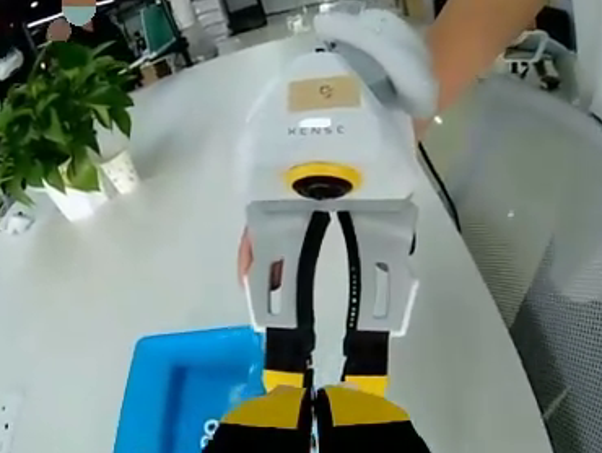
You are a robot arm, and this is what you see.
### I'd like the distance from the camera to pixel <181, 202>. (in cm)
54.2 cm

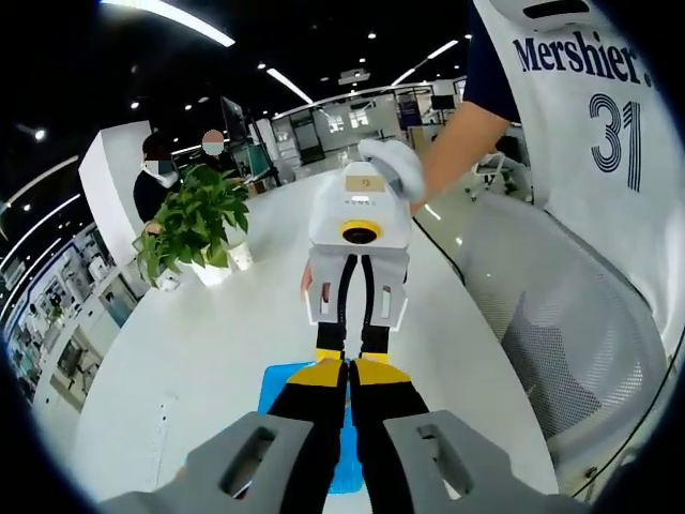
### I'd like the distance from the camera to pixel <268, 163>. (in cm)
164.4 cm

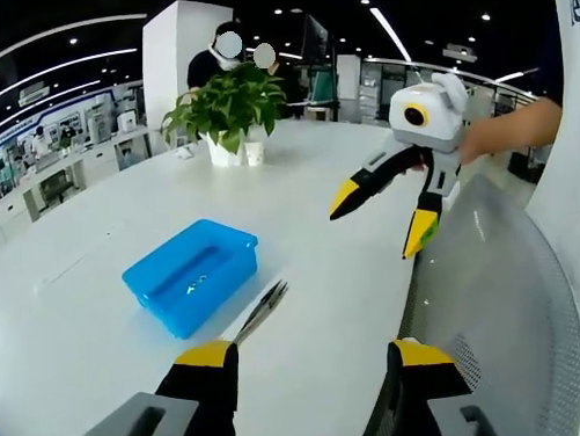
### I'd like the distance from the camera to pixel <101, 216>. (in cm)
54.6 cm

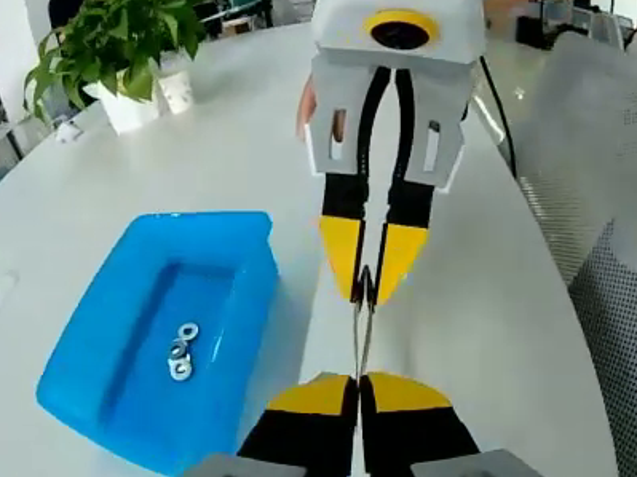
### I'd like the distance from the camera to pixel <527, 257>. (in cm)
21.9 cm

